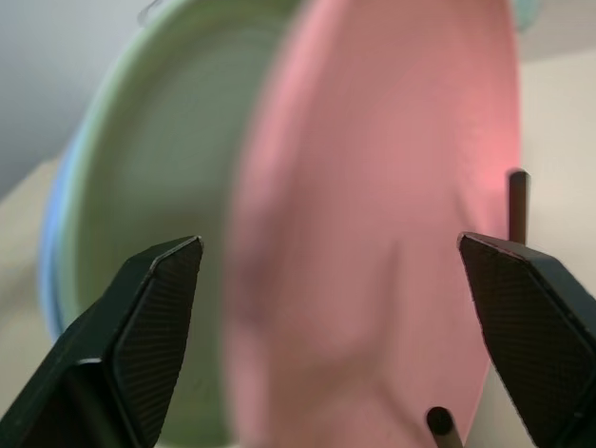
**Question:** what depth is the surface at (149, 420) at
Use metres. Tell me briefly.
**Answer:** Measured from the camera, the surface at (149, 420) is 0.068 metres away.

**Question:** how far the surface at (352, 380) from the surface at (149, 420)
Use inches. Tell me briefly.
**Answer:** Between the surface at (352, 380) and the surface at (149, 420), the distance is 2.5 inches.

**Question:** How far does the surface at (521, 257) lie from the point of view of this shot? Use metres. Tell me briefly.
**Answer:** In camera coordinates, the surface at (521, 257) has a depth of 0.076 metres.

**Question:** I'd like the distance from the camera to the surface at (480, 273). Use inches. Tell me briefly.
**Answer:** From the lens, the surface at (480, 273) is about 3.6 inches away.

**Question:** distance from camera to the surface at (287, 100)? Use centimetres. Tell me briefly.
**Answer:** In this image, the depth of the surface at (287, 100) is roughly 7.2 centimetres.

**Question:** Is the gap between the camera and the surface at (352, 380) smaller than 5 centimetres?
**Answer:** no

